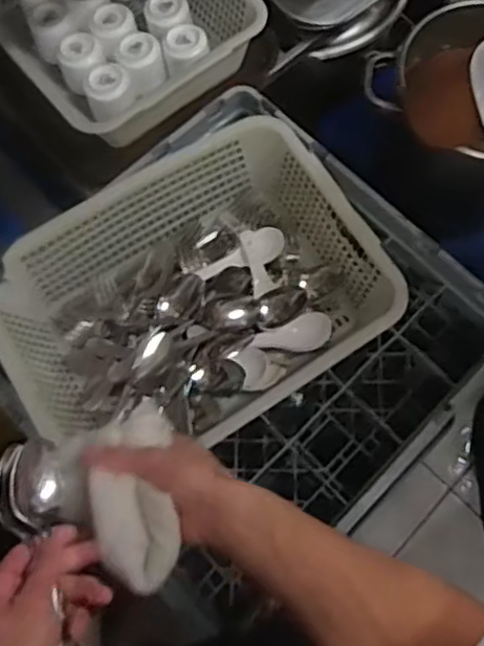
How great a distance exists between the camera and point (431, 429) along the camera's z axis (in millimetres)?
1305

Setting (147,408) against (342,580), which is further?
(147,408)

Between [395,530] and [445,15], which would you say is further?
[395,530]

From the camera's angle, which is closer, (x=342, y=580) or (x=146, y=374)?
(x=342, y=580)

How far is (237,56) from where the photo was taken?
93.2 cm

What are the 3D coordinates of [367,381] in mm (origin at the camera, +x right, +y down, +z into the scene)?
(164, 76, 947)

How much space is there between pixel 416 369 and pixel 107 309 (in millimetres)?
396

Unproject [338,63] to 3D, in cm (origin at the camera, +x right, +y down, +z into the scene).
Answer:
(17.3, -46.5, 124.3)

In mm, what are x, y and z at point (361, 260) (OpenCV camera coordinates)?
(138, -72, 816)

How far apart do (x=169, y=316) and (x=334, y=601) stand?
1.368 ft

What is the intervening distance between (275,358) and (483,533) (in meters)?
0.86

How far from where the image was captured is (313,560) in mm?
525

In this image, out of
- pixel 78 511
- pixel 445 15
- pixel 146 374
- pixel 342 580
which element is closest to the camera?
pixel 342 580

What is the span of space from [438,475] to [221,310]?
0.81m

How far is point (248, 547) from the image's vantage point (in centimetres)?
55.2

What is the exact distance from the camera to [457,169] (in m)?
1.05

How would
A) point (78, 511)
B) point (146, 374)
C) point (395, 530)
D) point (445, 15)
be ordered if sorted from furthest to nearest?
point (395, 530), point (445, 15), point (146, 374), point (78, 511)

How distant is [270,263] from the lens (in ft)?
2.87

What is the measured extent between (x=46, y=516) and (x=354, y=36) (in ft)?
3.12

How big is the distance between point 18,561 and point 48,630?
0.06m

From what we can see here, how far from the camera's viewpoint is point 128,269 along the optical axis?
91.3 cm

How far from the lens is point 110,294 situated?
875 millimetres

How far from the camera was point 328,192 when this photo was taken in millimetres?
805
